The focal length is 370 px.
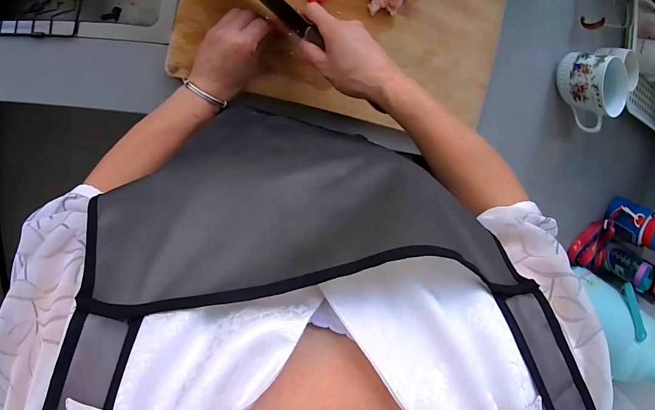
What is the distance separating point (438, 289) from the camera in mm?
199

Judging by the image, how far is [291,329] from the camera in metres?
0.162

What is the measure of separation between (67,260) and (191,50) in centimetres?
28.9

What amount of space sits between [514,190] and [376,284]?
20.8cm

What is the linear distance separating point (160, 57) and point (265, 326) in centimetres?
36.2

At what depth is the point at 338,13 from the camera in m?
0.421

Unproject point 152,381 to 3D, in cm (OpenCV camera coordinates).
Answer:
(-7.3, 7.8, 13.6)

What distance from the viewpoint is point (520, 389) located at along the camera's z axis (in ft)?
0.536

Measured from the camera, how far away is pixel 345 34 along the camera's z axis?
0.331 metres

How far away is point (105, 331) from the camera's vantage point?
150 mm

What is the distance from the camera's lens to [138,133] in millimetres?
321

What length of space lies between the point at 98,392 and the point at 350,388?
0.393 feet

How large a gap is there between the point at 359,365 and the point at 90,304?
0.136 m

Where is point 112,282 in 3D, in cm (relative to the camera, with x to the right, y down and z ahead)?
(-11.1, 4.2, 16.9)

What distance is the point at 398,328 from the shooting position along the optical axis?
0.595 feet

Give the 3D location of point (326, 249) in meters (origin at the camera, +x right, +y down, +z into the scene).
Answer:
(0.000, 0.022, 0.187)

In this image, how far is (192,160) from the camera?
23.2 cm
